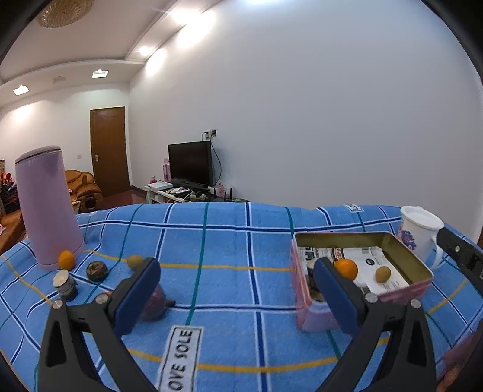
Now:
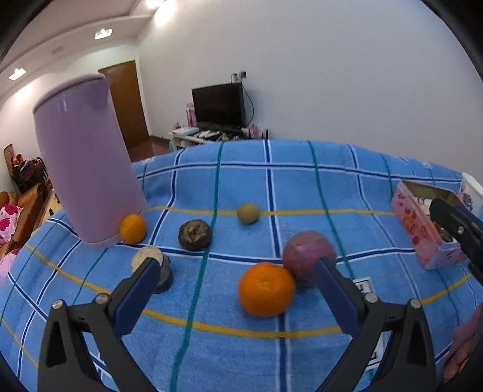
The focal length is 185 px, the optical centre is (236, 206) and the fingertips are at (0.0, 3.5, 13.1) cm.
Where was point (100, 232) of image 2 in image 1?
[48, 258]
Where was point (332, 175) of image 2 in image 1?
[220, 234]
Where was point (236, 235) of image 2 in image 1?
[122, 276]
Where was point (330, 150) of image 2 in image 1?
[223, 211]
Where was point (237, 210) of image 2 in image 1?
[127, 258]
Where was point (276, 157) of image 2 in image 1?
[172, 219]
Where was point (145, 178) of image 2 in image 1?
[88, 227]
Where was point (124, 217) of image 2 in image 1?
[62, 251]
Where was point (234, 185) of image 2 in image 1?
[136, 240]
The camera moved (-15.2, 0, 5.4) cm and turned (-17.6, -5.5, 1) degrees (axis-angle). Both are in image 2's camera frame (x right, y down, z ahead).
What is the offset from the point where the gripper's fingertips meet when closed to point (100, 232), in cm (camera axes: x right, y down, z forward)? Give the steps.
Match in image 1: (48, 258)
Lens distortion: too large to triangulate
Depth ≈ 20.0 cm
Right of the camera ≈ -18.3 cm
Down from the camera ≈ 3.6 cm
From the fingertips = (right, down, depth) - fingertips = (-18.3, 3.6, 20.0) - (0.0, 3.5, 13.1) = (-18.3, 0.1, 6.9) cm
Would the fingertips close on that exact spot? no
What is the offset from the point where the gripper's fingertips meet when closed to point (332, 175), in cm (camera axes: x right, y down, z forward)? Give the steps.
Match in image 1: (220, 234)
Lens distortion: too large to triangulate
Depth ≈ 26.4 cm
Right of the camera ≈ 15.3 cm
Down from the camera ≈ -4.9 cm
From the fingertips = (right, down, depth) - fingertips = (15.3, -4.9, 26.4) - (0.0, 3.5, 13.1) = (15.3, -8.4, 13.3) cm
Would the fingertips close on that exact spot? no
